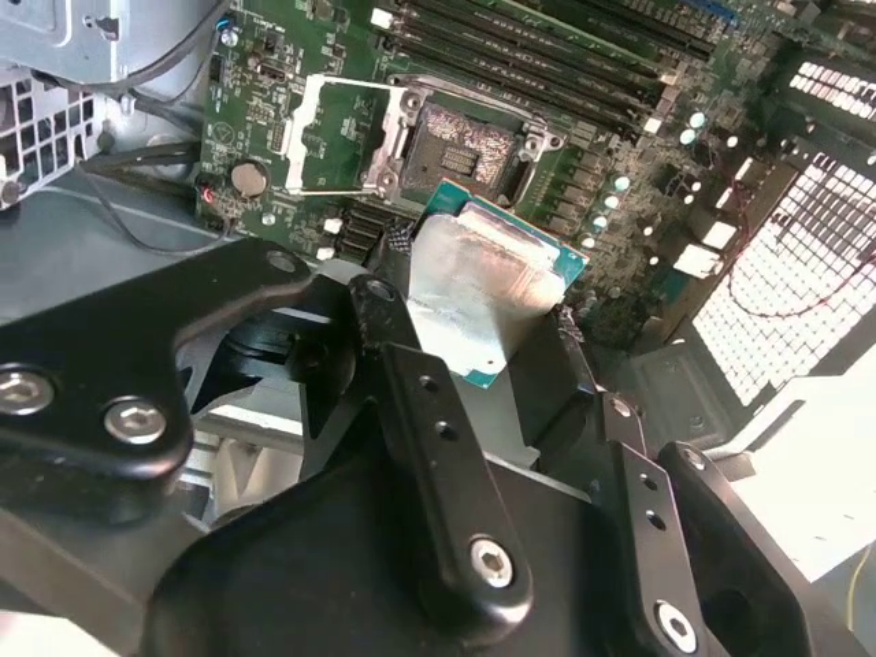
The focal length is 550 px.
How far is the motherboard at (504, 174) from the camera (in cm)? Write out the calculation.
Actual span ≈ 30.7 cm
Endpoints: (200, 174), (732, 174)
Span in pixels = 732 - 200 = 532 px
Distance from the camera = focal length × actual span / span in pixels = 550 × 30.7 / 532 = 31.7 cm
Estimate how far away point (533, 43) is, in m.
0.274
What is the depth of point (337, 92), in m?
0.293
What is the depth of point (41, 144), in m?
0.269
